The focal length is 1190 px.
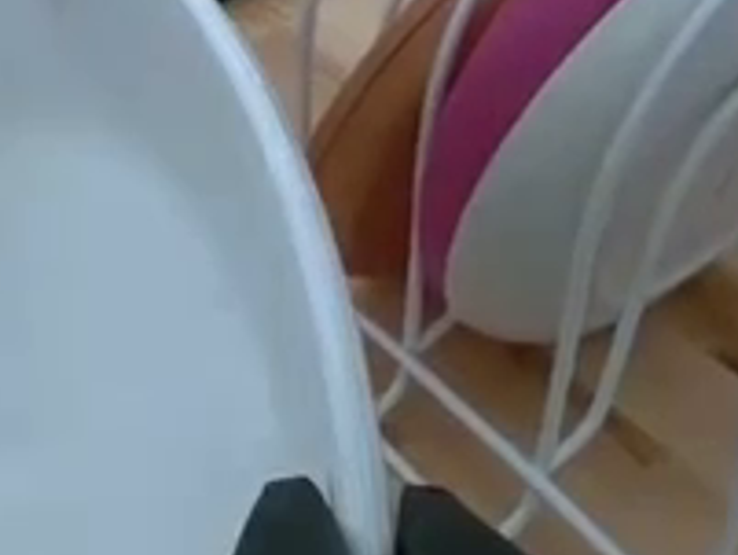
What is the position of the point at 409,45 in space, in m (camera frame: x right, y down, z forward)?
(0.012, -0.071, 0.371)

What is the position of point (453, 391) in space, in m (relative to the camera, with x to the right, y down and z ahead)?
(0.029, 0.041, 0.427)

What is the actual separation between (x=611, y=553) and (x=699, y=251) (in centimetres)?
10.4

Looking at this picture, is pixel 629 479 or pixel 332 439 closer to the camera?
pixel 332 439

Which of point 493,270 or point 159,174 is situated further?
point 493,270

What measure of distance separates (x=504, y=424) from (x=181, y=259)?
0.283 metres

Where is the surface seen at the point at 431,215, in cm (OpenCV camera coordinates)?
(1.9, -1.9, 37.5)

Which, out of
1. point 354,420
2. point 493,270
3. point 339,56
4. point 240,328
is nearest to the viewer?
point 354,420

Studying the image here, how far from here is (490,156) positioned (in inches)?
13.67

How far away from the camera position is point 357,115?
1.258ft

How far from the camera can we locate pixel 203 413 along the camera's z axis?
15.0 cm

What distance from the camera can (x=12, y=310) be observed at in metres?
0.196

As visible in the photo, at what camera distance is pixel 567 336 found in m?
0.364

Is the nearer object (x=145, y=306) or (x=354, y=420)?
(x=354, y=420)

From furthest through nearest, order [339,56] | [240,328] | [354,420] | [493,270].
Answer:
[339,56], [493,270], [240,328], [354,420]

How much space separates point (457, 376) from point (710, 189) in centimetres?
12.1

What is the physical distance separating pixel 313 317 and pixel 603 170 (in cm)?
23.8

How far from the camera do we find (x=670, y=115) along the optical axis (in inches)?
12.98

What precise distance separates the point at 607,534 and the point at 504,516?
34mm

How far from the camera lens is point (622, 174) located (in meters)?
0.333

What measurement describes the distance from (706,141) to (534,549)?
0.460 ft

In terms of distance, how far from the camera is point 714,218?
0.390 meters

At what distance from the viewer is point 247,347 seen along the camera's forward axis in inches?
5.72
